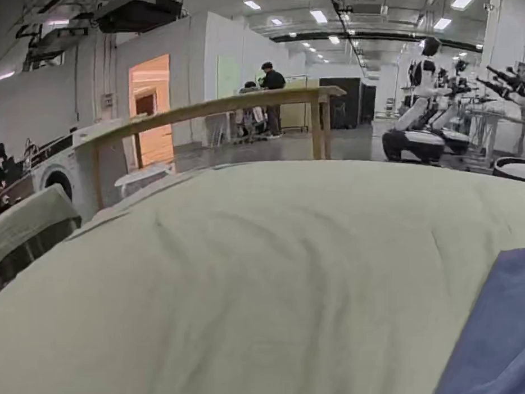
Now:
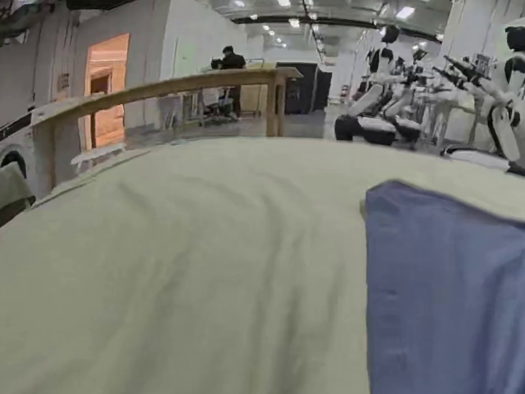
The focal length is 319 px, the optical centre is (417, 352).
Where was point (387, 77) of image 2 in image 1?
[431, 90]
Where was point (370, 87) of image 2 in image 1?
[415, 100]
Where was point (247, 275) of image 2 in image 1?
[280, 354]
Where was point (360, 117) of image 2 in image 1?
[407, 131]
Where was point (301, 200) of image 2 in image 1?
[344, 243]
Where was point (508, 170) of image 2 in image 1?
out of view
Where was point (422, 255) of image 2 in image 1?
[481, 320]
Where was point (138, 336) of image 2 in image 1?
out of view
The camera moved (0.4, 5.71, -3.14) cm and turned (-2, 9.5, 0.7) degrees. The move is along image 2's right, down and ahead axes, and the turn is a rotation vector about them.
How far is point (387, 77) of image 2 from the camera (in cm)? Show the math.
Same point in image 1: (431, 90)
Lens distortion: too large to triangulate
Estimated depth ≈ 259.2 cm
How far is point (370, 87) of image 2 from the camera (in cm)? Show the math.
Same point in image 1: (415, 100)
Lens distortion: too large to triangulate
Estimated depth ≈ 277.7 cm
